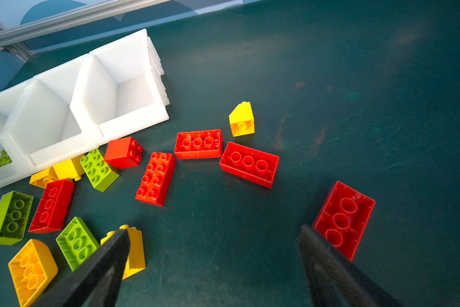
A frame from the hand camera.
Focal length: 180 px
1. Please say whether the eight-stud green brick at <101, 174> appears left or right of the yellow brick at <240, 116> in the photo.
left
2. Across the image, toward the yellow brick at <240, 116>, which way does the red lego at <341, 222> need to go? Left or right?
left
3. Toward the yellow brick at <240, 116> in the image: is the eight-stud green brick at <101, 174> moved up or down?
up
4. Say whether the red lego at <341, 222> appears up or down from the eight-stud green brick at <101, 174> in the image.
down
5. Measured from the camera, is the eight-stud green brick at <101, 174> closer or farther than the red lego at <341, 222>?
farther
